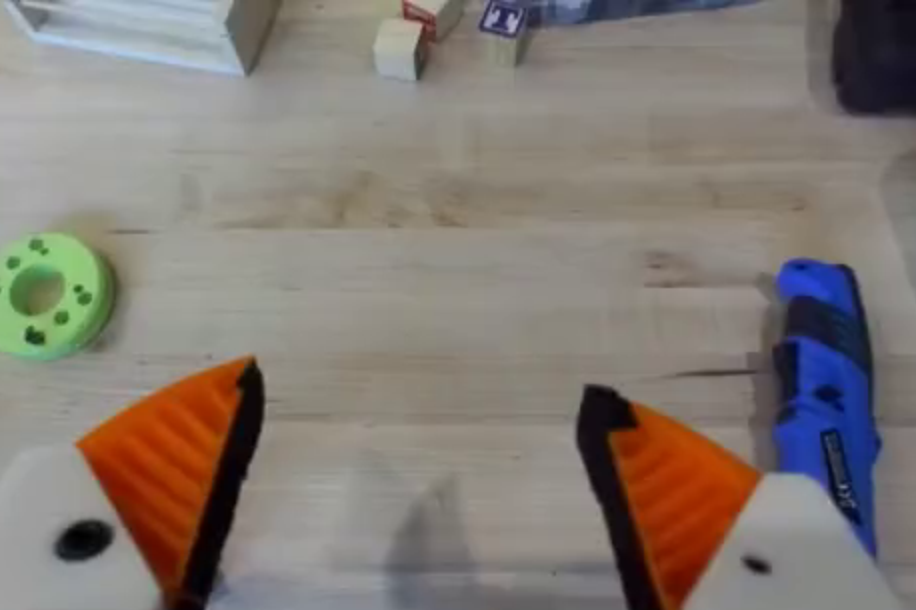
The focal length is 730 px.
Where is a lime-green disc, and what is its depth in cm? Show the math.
Pixel: (47, 287)
Endpoints: (16, 355), (74, 239)
Apparent size = √((74 − 16)² + (355 − 239)²) = 130 px
True size ≈ 8.6 cm
Depth = focal length × true size ÷ apparent size = 730 × 8.6 ÷ 130 = 48.3 cm
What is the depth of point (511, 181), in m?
0.506
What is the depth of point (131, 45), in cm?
55.8
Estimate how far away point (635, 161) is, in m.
0.504
